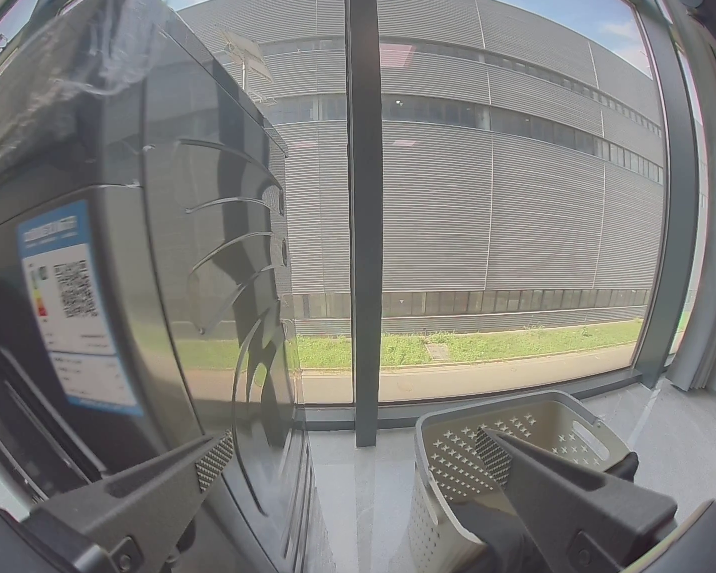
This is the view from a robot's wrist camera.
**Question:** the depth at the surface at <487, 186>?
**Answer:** roughly 20.8 in

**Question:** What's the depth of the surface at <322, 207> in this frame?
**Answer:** roughly 21.1 in

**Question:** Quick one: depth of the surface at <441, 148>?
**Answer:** roughly 20.0 in

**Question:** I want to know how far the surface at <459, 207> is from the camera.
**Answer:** roughly 21.3 in

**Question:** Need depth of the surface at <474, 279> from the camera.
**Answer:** roughly 23.2 in

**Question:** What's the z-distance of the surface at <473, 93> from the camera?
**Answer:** roughly 20.1 in

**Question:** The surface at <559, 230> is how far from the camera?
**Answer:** roughly 22.9 in

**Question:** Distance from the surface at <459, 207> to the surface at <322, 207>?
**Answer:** roughly 11.6 in

